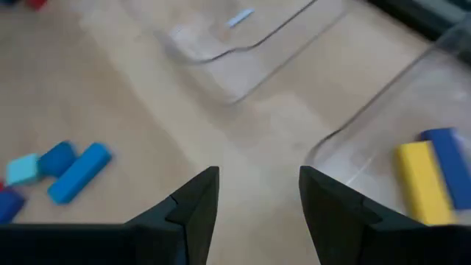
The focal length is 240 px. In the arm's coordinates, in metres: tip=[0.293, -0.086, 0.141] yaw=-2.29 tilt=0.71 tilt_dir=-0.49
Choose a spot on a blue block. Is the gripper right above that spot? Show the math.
Blue block: at (449, 159)
Spot straight below the gripper: (275, 197)
Error right in the image ≈ 0.160 m
Error up in the image ≈ 0.031 m
Image right, in the arm's axes = (cos(yaw), sin(yaw)) = (cos(-2.29), sin(-2.29)) = (-0.659, -0.752)
Image up, in the arm's axes = (-sin(yaw), cos(yaw)) = (0.752, -0.659)
Move = error right × image right + error up × image up = 0.160 × (-0.659, -0.752) + 0.031 × (0.752, -0.659) = (-0.082, -0.141) m
Target = tip + move = (0.293, -0.086) + (-0.082, -0.141) = (0.211, -0.227) m
Distance to move = √((-0.082)² + (-0.141)²) = 0.163 m
Lined up (within 0.02 m)? 0.163 ≥ 0.02, so no
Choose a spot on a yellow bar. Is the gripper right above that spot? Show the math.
Yellow bar: at (422, 177)
Spot straight below the gripper: (275, 197)
Error right in the image ≈ 0.136 m
Error up in the image ≈ 0.015 m
Image right, in the arm's axes = (cos(yaw), sin(yaw)) = (cos(-2.29), sin(-2.29)) = (-0.659, -0.752)
Image up, in the arm's axes = (-sin(yaw), cos(yaw)) = (0.752, -0.659)
Move = error right × image right + error up × image up = 0.136 × (-0.659, -0.752) + 0.015 × (0.752, -0.659) = (-0.078, -0.112) m
Target = tip + move = (0.293, -0.086) + (-0.078, -0.112) = (0.215, -0.198) m
Distance to move = √((-0.078)² + (-0.112)²) = 0.136 m
Lined up (within 0.02 m)? 0.136 ≥ 0.02, so no
